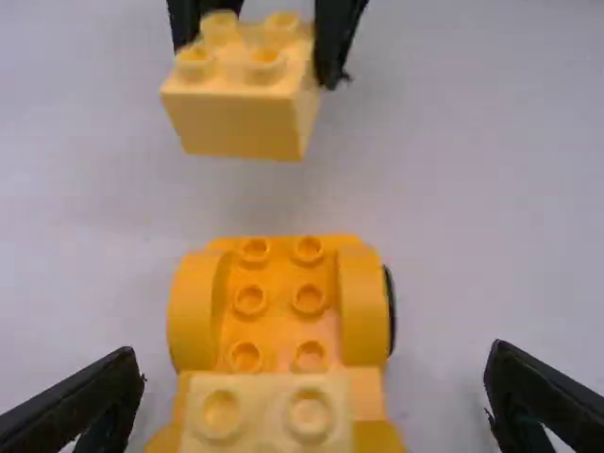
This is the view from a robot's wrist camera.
From the lens, the pale yellow block seen at [268, 415] is about 7cm away.
